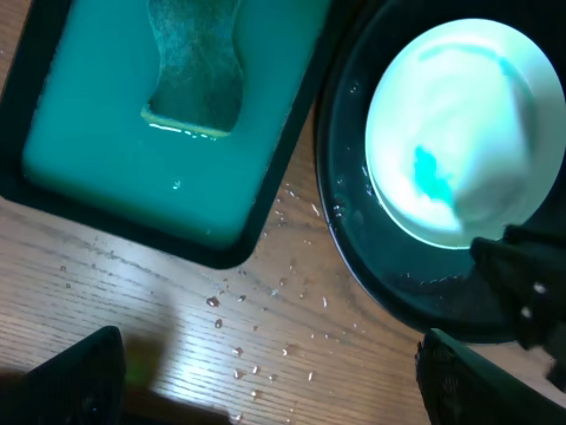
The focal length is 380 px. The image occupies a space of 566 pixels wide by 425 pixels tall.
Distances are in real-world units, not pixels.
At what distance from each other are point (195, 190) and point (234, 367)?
16.1 centimetres

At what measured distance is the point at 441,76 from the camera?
32.4 centimetres

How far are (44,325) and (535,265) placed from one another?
0.359 meters

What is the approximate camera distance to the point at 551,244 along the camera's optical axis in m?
0.275

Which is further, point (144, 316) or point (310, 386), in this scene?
point (310, 386)

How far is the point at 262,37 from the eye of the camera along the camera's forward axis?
291mm

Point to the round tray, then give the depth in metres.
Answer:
(346, 224), 0.327 metres

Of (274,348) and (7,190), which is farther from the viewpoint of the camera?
(274,348)

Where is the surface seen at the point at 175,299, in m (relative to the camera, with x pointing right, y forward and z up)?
(-0.090, 0.316, -0.072)

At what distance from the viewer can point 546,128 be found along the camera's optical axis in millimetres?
340

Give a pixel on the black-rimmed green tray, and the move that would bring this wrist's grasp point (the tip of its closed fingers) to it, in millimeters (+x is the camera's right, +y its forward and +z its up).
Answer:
(104, 154), offset (-130, 187, 78)

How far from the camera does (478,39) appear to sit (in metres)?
0.319

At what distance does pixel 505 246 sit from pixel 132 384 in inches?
12.37

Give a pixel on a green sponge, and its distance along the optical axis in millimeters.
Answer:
(196,65), 266 millimeters

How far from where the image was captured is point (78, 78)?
27.0 centimetres

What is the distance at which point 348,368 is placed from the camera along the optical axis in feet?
1.183

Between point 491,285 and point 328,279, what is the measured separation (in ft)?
0.415

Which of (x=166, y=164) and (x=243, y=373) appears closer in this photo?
(x=166, y=164)

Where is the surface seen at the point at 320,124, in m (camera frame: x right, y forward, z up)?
(0.029, 0.307, 0.070)

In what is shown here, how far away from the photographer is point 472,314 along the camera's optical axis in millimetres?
370
